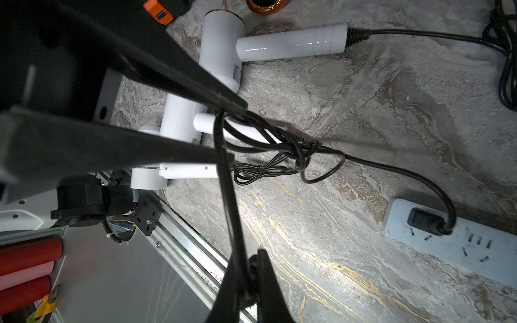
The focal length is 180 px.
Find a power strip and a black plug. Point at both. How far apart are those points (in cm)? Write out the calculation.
Power strip: pixel (464, 249), depth: about 18.2 cm
Black plug: pixel (422, 220), depth: about 18.8 cm
Gap across the image: about 4.4 cm
Depth gap = 18.8 - 18.2 = 0.6 cm
Total distance = sqrt(gap across the image^2 + depth gap^2) = sqrt(4.4^2 + 0.6^2) = 4.4 cm
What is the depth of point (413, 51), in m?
0.239
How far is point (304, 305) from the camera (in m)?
0.262
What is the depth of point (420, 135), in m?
0.226
